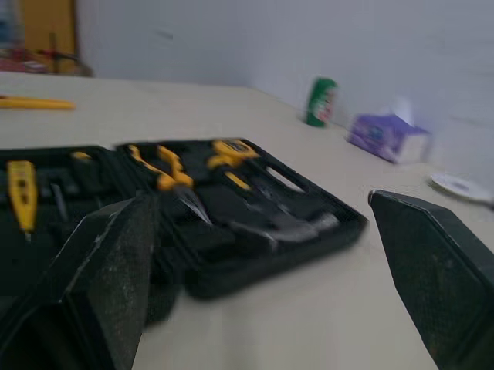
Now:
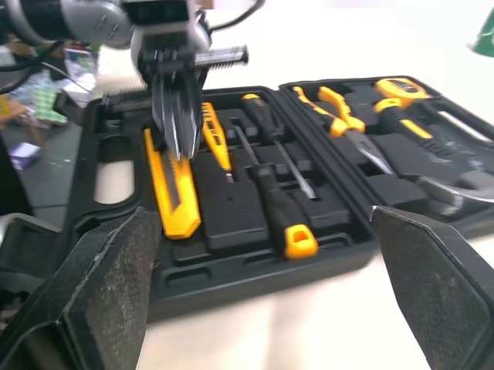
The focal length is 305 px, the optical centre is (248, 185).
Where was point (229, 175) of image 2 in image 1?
[28, 235]
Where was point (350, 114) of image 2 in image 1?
[180, 171]
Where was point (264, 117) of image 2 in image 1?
[89, 175]
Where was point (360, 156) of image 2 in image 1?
[180, 208]
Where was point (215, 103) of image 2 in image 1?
[37, 162]
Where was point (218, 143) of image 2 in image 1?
[26, 203]
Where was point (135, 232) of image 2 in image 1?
on the gripper
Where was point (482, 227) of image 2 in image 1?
[279, 262]
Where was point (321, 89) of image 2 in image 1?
[157, 147]
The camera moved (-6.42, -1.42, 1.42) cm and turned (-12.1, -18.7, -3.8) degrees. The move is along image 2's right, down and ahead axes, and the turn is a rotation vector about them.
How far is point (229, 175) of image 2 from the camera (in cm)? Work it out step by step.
Same point in image 1: (28, 235)
Lens distortion: small
Corrected for the turn = (28, 235) rotated by (12.1, 18.7, 3.8) degrees = (155, 158)
Disparity in x = 155 - 229 = -74 px
Pixels from centre = 155 - 248 = -93 px
Depth = (focal length · move right - pixels from centre · move ahead) / disparity = (305 · (-6.42) - (-93) · 1.42) / (-74) = (-1958.1 - (-132.06)) / (-74) = -1826.04 / (-74) = 24.7 cm
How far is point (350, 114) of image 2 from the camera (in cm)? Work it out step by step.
Same point in image 1: (180, 171)
Lens distortion: small
Corrected for the turn = (180, 171) rotated by (12.1, 18.7, 3.8) degrees = (284, 104)
Disparity in x = 284 - 350 = -66 px
Pixels from centre = 284 - 248 = 36 px
Depth = (focal length · move right - pixels from centre · move ahead) / disparity = (305 · (-6.42) - 36 · 1.42) / (-66) = (-1958.1 - 51.12) / (-66) = -2009.22 / (-66) = 30.4 cm
